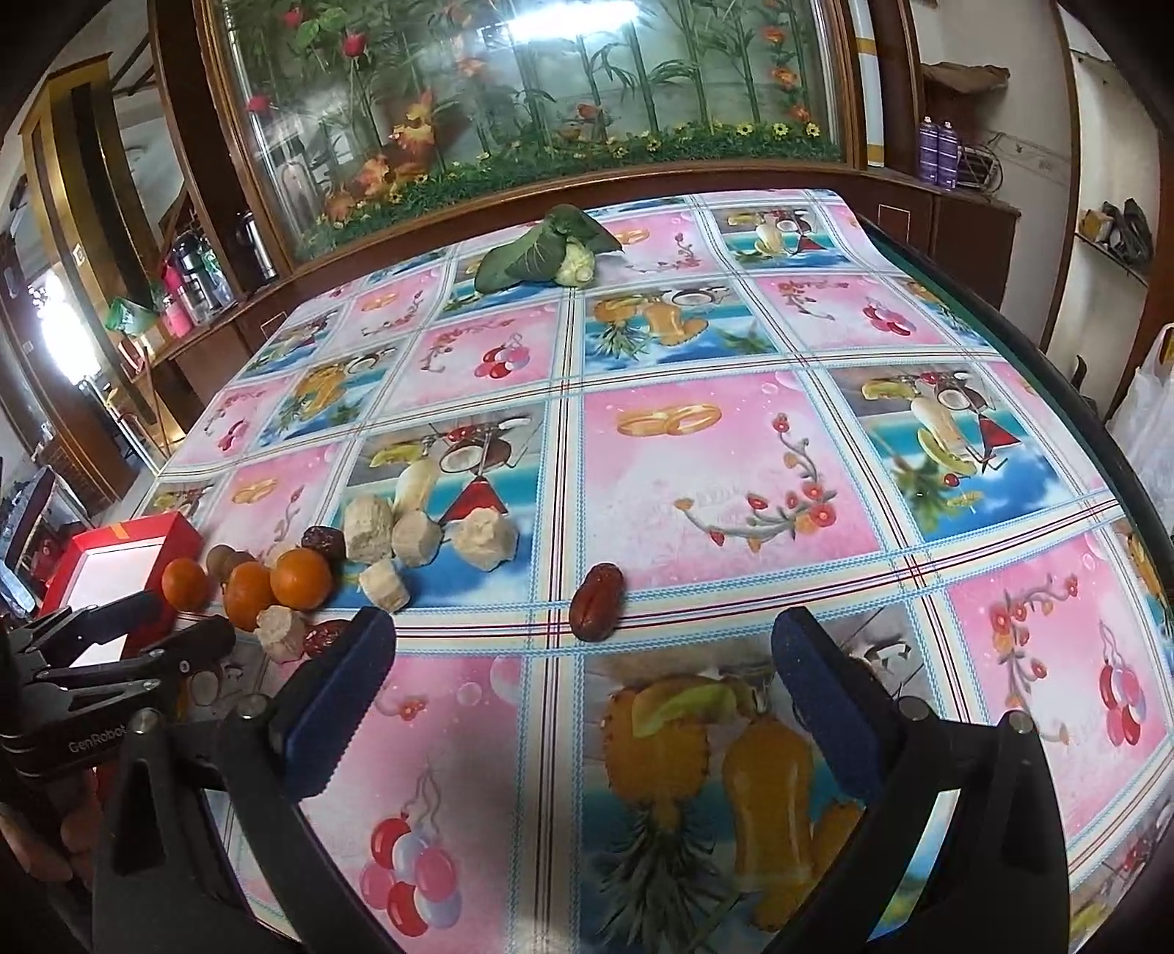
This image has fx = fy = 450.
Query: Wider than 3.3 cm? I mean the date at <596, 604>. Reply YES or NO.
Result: NO
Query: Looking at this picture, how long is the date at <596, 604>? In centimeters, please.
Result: ~2.9 cm
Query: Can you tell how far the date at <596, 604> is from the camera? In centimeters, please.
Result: ~14.9 cm
